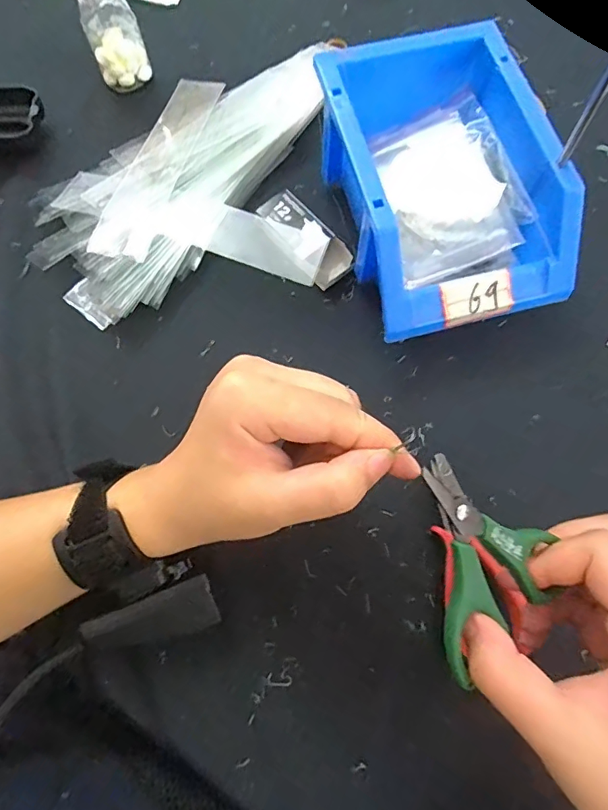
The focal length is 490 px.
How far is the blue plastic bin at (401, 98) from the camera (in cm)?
32.7
